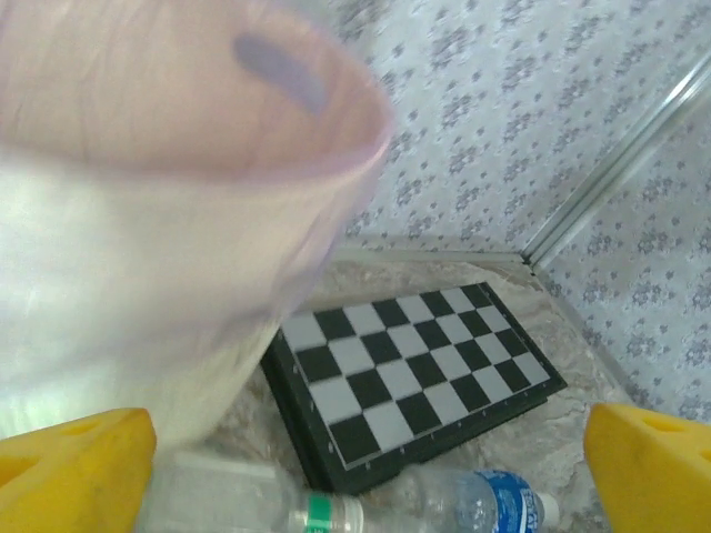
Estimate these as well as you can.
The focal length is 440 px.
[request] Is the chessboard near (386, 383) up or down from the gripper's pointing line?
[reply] You'd move down.
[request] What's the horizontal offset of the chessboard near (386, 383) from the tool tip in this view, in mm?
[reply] Just about 21mm to the right.
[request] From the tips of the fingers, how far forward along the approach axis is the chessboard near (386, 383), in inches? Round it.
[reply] About 11in.
